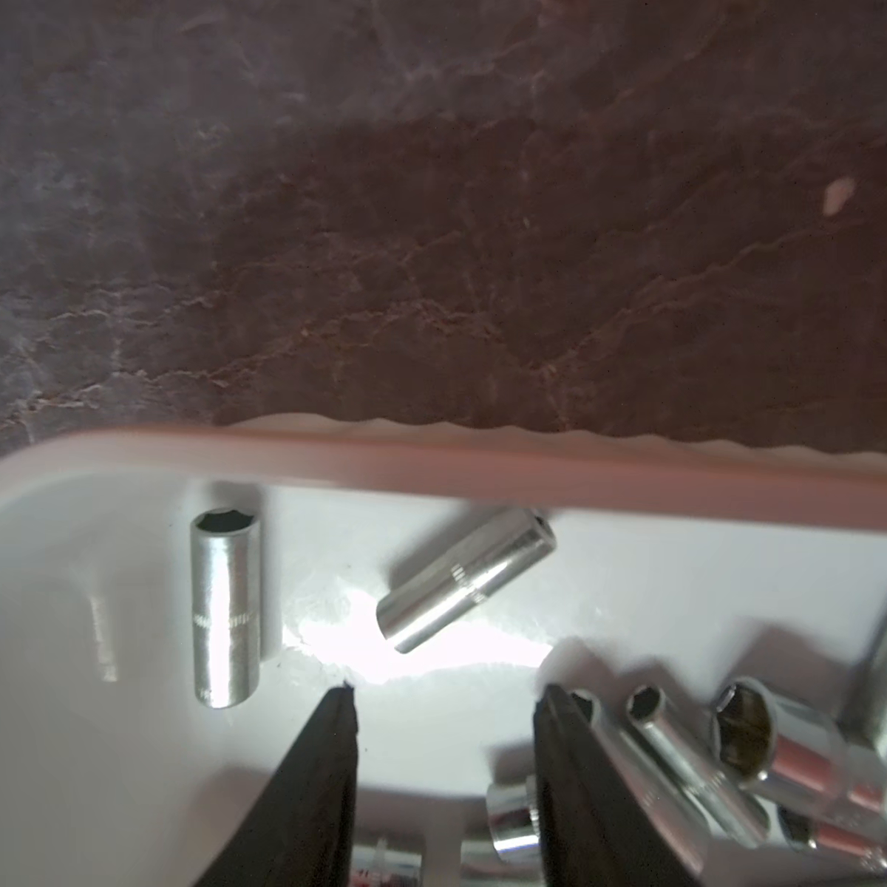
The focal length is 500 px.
sideways offset the long slim socket near (695,771) vs gripper
Options: 6.3cm left | 6.3cm right
6.3cm right
Please estimate how far the long slim socket near (695,771) lies ahead of the gripper tips along its pointing axis. (in centimeters)
1.3cm
